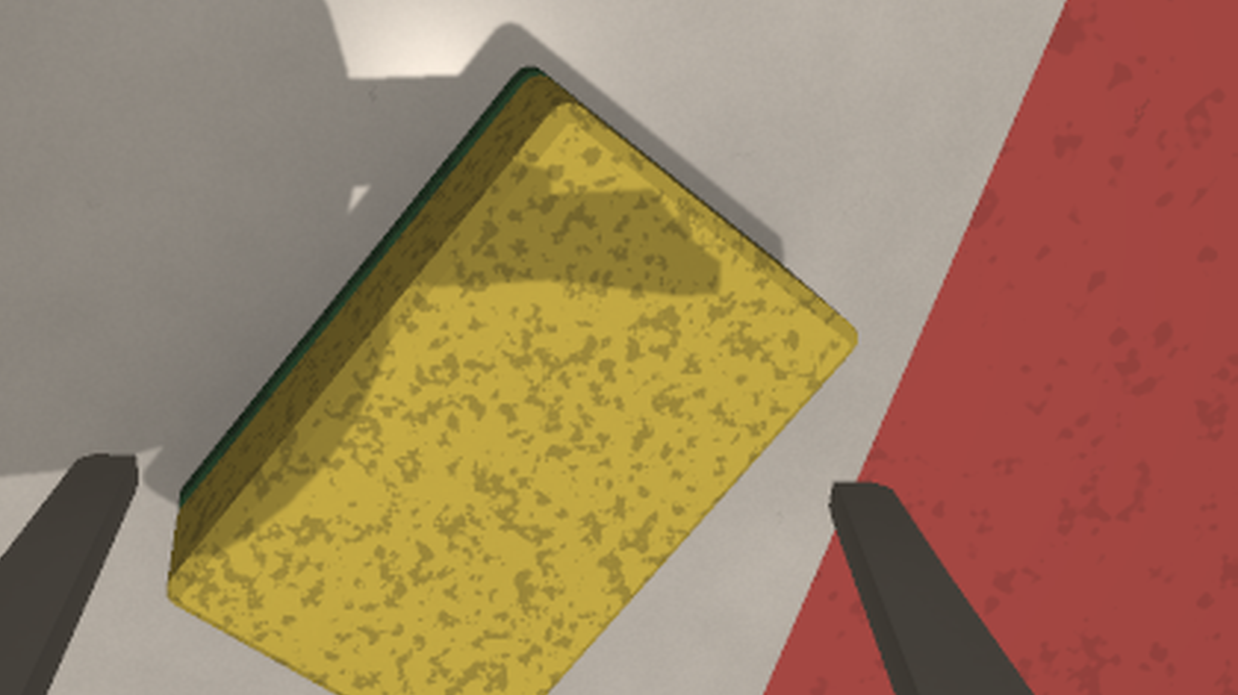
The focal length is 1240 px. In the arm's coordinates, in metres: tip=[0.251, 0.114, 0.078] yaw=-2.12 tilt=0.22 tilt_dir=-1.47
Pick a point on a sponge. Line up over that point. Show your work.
Sponge: at (499, 428)
Going straight down, the gripper lands at: (440, 344)
Error right in the image ~ 0.008 m
Error up in the image ~ -0.013 m
Image right, in the arm's axes = (cos(yaw), sin(yaw)) = (cos(-2.12), sin(-2.12)) = (-0.522, -0.853)
Image up, in the arm's axes = (-sin(yaw), cos(yaw)) = (0.853, -0.522)
Move = error right * image right + error up * image up = 0.008 * (-0.522, -0.853) + (-0.013) * (0.853, -0.522) = (-0.015, 0.000) m
New position = tip + move = (0.251, 0.114) + (-0.015, 0.000) = (0.236, 0.114) m
Distance to move = sqrt((-0.015)**2 + 0.000**2) = 0.015 m
Lined up already (within 0.02 m)? 0.015 < 0.02, so yes
